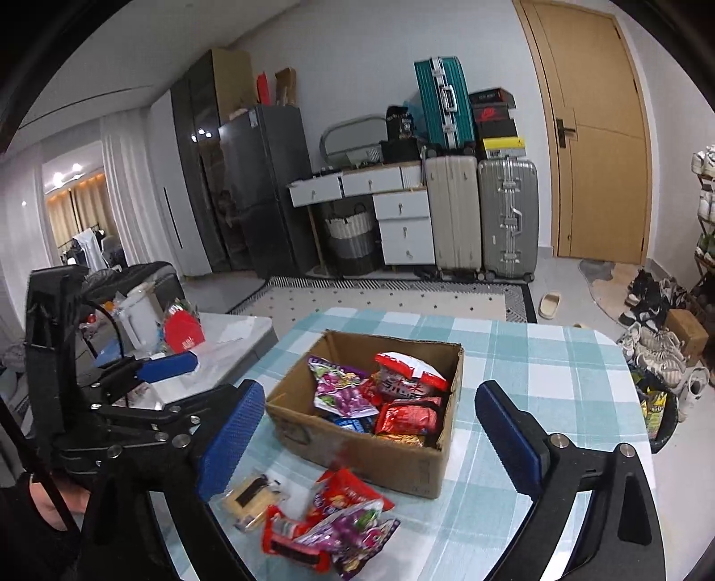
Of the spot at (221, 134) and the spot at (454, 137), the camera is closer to the spot at (454, 137).
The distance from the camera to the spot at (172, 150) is 2.13m.
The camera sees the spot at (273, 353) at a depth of 0.56m.
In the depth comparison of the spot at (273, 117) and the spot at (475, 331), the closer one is the spot at (475, 331).
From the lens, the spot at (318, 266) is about 2.30m away.
